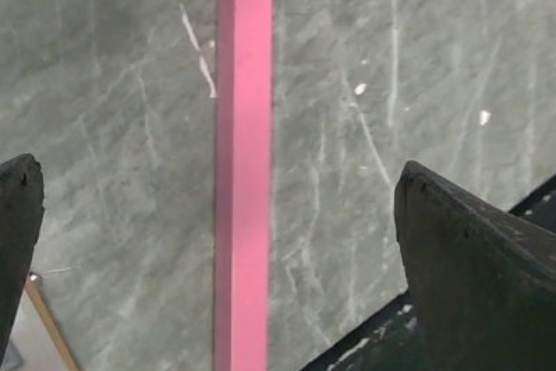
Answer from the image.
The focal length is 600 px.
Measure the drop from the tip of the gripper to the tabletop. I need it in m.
The drop is 0.143 meters.
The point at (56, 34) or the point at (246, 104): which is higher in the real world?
The point at (246, 104) is higher.
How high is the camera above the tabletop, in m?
It's 0.275 meters up.
